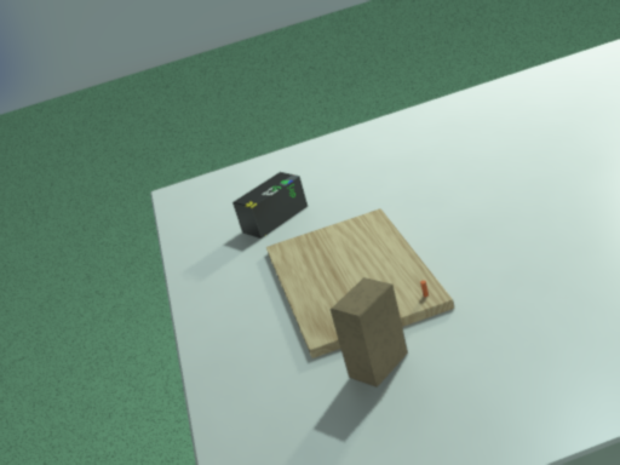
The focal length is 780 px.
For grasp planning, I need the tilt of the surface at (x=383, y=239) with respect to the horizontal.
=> 0°
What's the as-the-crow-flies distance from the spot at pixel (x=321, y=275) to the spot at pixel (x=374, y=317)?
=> 14.7 cm
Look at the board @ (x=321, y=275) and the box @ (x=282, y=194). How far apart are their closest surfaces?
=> 3.1 cm
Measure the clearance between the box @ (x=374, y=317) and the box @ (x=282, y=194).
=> 22.2 cm
